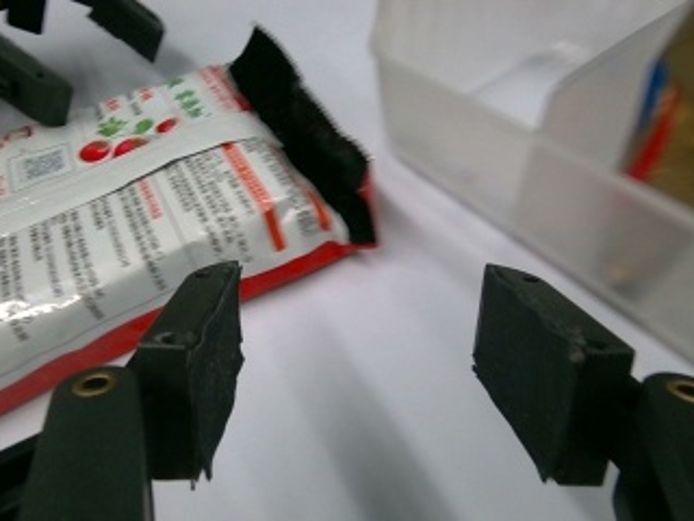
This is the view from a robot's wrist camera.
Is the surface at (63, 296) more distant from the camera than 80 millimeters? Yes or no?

Yes.

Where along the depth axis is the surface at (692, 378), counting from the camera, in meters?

0.070 meters.

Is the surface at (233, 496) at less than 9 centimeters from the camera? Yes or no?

No.

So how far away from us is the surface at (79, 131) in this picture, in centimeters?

19.5 centimeters.

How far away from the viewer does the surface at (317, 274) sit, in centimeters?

18.0 centimeters.

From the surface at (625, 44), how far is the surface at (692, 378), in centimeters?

12.4 centimeters.

